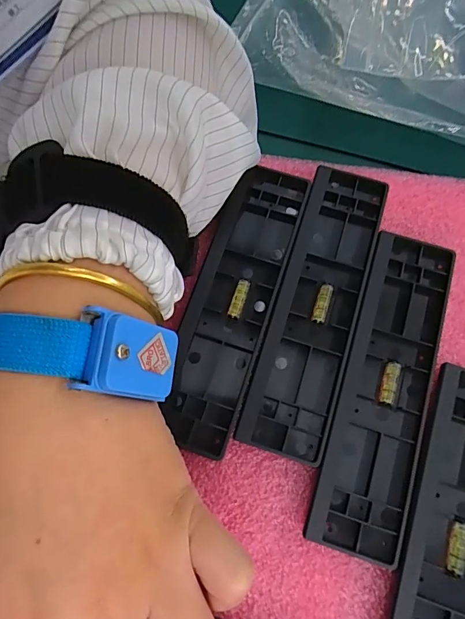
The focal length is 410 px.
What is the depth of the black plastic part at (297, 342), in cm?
21.7
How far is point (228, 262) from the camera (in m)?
0.21
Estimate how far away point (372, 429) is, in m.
0.20
